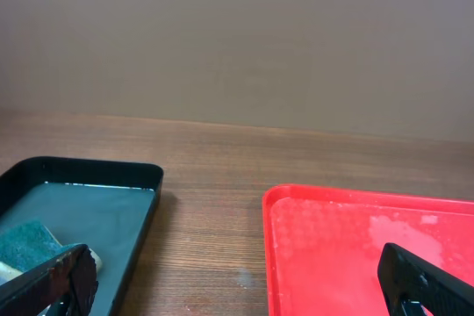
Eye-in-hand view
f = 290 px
Say how far the tool tip is from the sponge.
A) 492 millimetres B) 1811 millimetres C) 944 millimetres D) 256 millimetres
Answer: D) 256 millimetres
Which direction and how far sideways to align the fingertips with the black tray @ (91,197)?
A) right: 188 millimetres B) left: 188 millimetres
Answer: B) left: 188 millimetres
From the fingertips, how far forward (along the gripper axis) is the black tray?
A) 125 millimetres B) 235 millimetres
Answer: B) 235 millimetres
